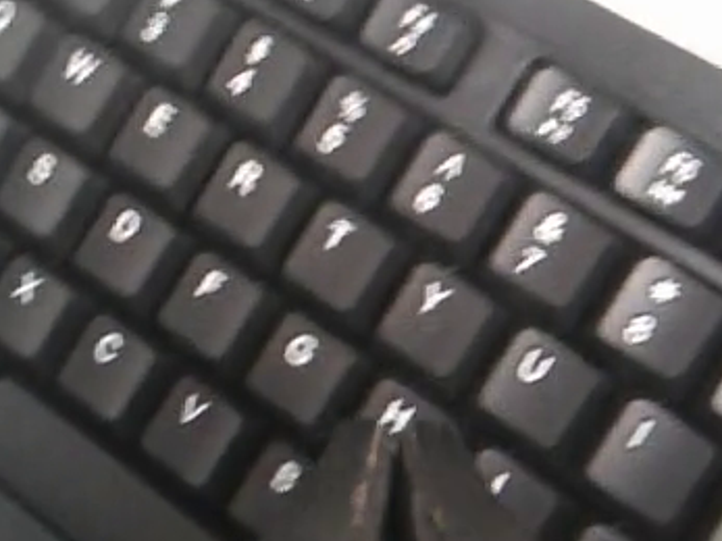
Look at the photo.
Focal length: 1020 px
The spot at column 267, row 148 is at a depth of 17.4 cm.
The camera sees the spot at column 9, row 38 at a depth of 18.7 cm.
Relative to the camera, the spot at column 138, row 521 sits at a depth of 17.3 cm.
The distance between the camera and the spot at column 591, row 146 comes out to 15.6 cm.
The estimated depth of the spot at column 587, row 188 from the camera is 15.8 cm.
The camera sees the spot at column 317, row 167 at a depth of 17.0 cm.
